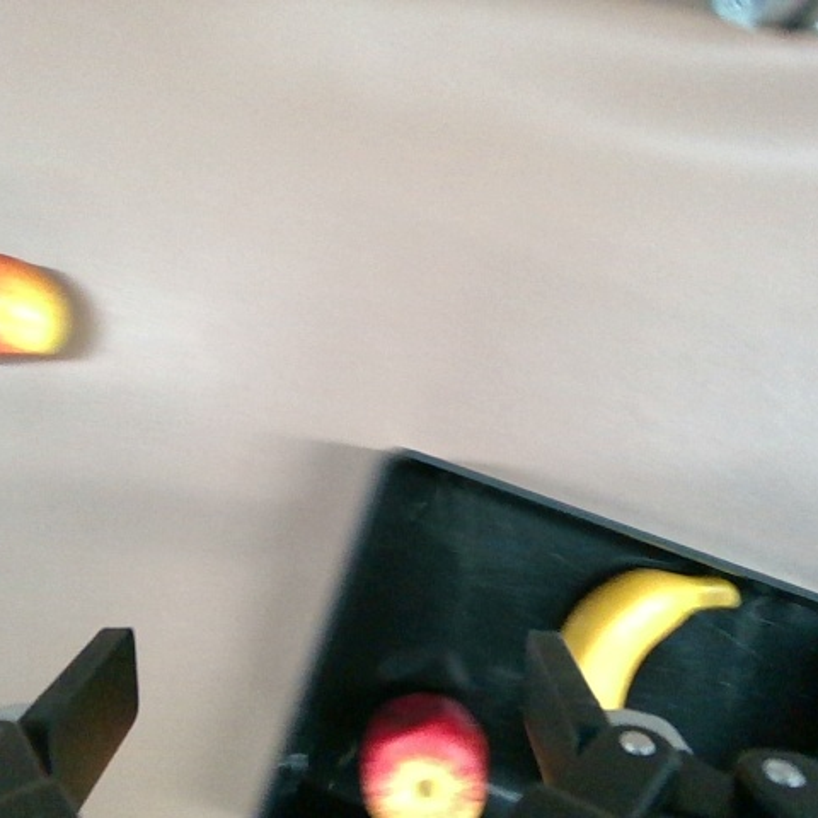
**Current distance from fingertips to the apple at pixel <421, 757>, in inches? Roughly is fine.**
9 inches

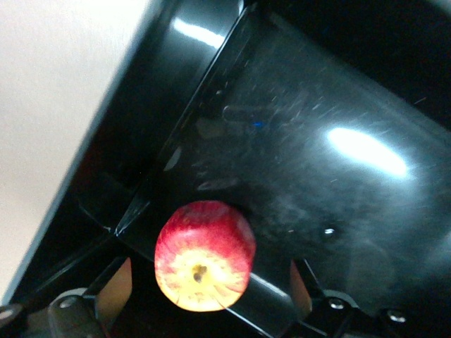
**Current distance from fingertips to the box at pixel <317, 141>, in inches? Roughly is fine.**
5 inches

